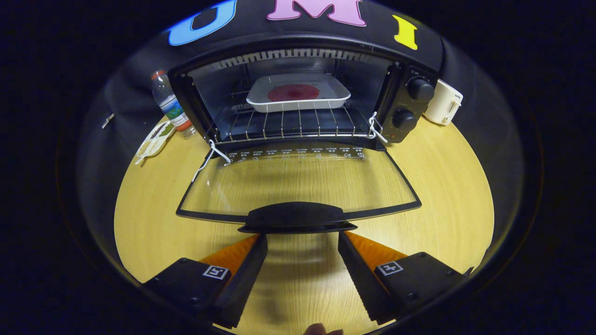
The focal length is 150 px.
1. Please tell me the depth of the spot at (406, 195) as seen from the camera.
I'd say 19.0 cm.
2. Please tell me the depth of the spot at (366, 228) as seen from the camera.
I'd say 17.0 cm.
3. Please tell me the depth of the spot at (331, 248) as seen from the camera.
I'd say 15.8 cm.
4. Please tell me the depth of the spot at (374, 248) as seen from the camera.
I'd say 10.0 cm.
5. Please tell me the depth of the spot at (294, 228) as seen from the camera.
I'd say 13.6 cm.
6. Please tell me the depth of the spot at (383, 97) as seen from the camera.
I'd say 14.8 cm.
